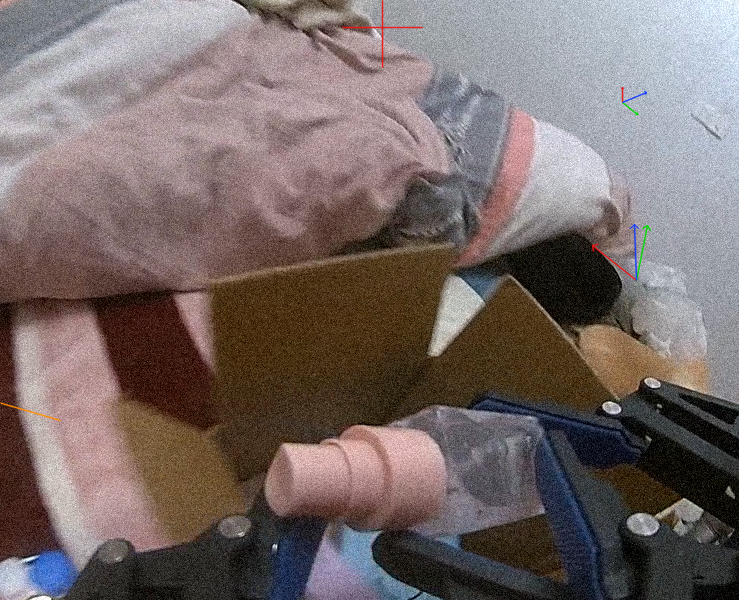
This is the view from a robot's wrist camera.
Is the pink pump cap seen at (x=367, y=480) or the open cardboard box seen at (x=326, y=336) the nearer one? the pink pump cap
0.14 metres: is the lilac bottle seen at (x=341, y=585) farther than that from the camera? yep
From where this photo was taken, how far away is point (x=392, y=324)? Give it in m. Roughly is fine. 0.22 metres
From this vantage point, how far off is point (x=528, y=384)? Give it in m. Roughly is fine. 0.22 metres
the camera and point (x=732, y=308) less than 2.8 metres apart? yep
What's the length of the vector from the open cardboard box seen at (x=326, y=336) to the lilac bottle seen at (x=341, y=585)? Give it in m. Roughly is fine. 0.13 metres
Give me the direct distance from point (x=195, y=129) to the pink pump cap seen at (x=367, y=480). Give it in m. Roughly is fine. 0.37 metres
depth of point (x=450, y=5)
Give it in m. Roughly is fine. 2.07 metres
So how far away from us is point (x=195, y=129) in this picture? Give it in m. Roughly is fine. 0.36 metres
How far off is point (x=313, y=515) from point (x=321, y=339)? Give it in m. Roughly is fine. 0.12 metres
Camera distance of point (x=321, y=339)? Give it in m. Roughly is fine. 0.20 metres
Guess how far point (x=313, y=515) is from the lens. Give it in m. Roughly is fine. 0.08 metres
